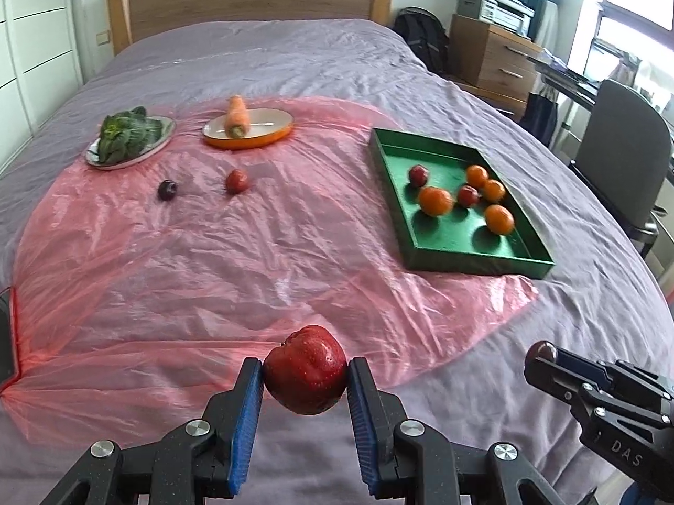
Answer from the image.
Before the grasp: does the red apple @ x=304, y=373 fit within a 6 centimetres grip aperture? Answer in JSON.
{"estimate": true}
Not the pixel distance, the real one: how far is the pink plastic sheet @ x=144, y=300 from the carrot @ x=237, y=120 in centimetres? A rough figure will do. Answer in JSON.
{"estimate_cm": 36}
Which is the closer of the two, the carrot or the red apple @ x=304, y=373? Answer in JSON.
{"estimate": "red apple"}
